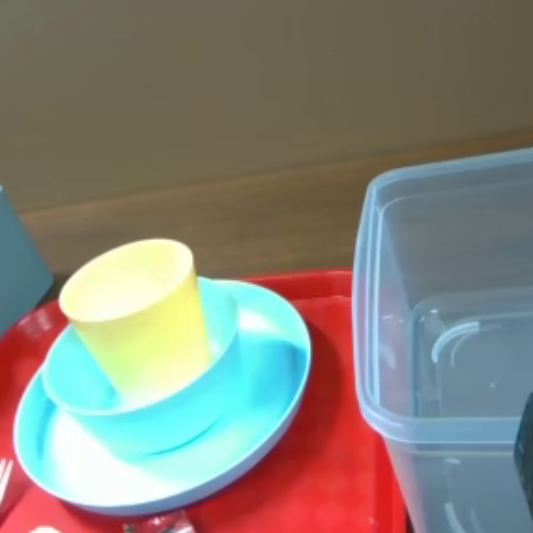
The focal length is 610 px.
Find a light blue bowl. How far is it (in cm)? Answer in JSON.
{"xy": [133, 429], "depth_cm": 30.8}
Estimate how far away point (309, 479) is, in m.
0.294
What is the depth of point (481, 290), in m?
0.363
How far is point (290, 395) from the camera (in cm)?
32.7
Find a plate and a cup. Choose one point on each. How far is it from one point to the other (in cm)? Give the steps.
Plate: at (122, 487), depth ≈ 31.5 cm
Cup: at (126, 330), depth ≈ 30.8 cm
Difference in the image plane ≈ 8.4 cm
Depth difference = 31.5 − 30.8 = 0.7 cm
Total distance = √(difference in the image plane² + depth difference²) = √(8.4² + 0.7²) = 8.4 cm
